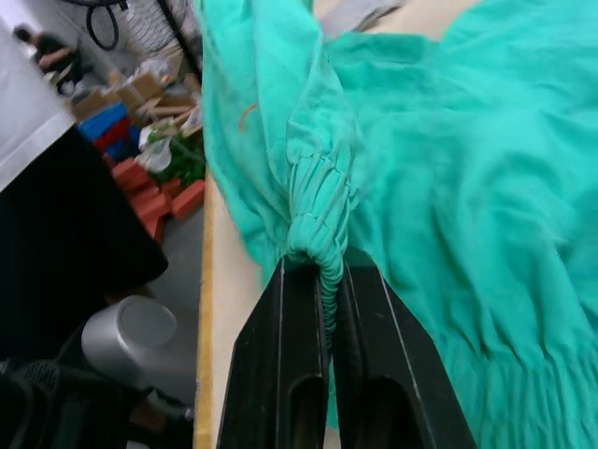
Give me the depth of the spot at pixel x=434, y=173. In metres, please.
0.179 m.
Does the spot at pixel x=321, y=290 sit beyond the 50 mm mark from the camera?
Yep.
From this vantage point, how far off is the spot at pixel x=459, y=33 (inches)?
11.4 in.
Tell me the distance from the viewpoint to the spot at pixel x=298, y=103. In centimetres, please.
11.4 cm.
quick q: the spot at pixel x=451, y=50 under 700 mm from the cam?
Yep.
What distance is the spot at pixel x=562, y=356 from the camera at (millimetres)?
100 mm.
